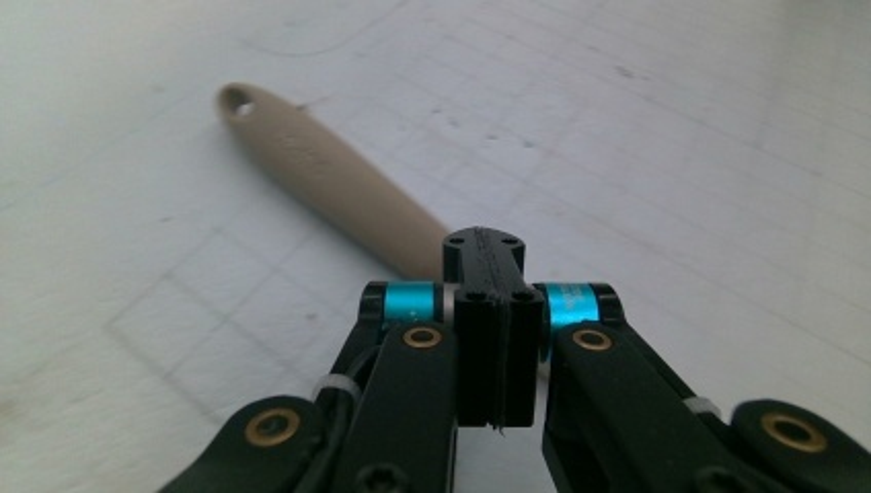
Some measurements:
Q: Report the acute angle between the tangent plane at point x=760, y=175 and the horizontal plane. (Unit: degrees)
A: 0
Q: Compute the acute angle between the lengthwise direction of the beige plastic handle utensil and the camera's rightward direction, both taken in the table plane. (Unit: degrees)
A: 43
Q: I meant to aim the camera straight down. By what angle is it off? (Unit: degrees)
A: 33
